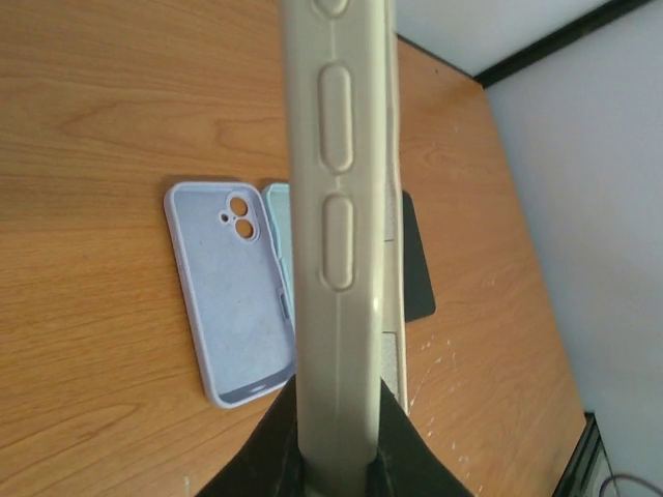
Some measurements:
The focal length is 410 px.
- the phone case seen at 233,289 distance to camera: 28cm
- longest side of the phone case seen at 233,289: 15cm
